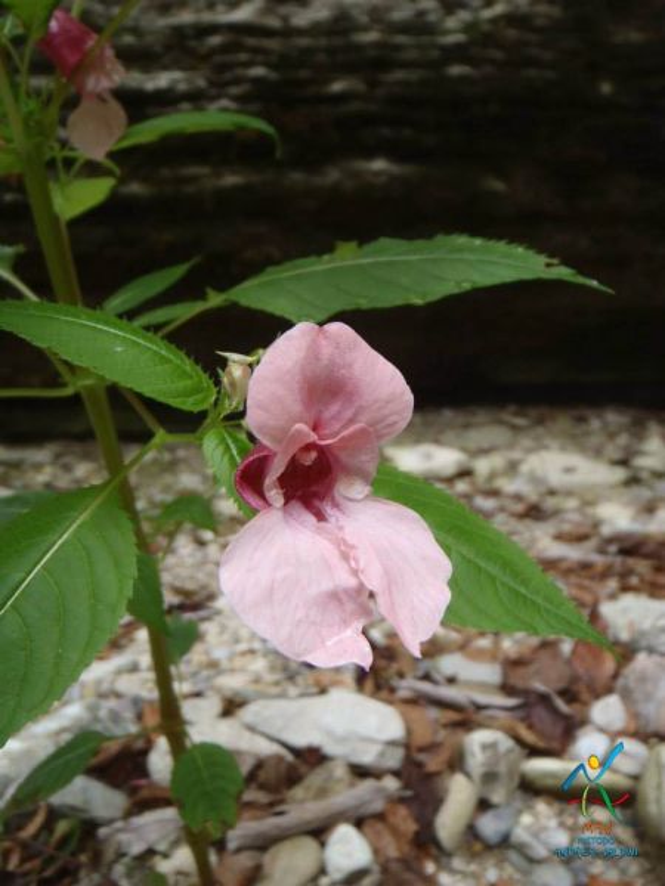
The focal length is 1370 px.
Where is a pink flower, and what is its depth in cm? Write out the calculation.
Pixel: (330, 507)
Endpoints: (312, 324), (342, 663)
Size in pixels = sqrt((342 - 312)**2 + (663 - 324)**2) = 340 px
Physical size ~ 4.0 cm
Depth = focal length * physical size / size in pixels = 1370 * 4.0 / 340 = 16.1 cm
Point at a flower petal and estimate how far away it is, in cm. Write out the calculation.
Pixel: (325, 386)
Endpoints: (250, 384), (410, 390)
Size in pixels = sqrt((410 - 250)**2 + (390 - 384)**2) = 160 px
Physical size ~ 1.9 cm
Depth = focal length * physical size / size in pixels = 1370 * 1.9 / 160 = 16.3 cm
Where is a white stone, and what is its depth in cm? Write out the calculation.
Pixel: (334, 727)
Endpoints: (241, 711), (405, 739)
Size in pixels = sqrt((405 - 241)**2 + (739 - 711)**2) = 166 px
Physical size ~ 3.6 cm
Depth = focal length * physical size / size in pixels = 1370 * 3.6 / 166 = 29.7 cm
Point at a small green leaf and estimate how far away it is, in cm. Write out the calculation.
Pixel: (390, 275)
Endpoints: (213, 296), (594, 281)
Size in pixels = sqrt((594 - 213)**2 + (296 - 281)**2) = 381 px
Physical size ~ 6.2 cm
Depth = focal length * physical size / size in pixels = 1370 * 6.2 / 381 = 22.3 cm
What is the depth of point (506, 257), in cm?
22.0
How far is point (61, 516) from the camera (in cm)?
18.5
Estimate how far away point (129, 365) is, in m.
0.18
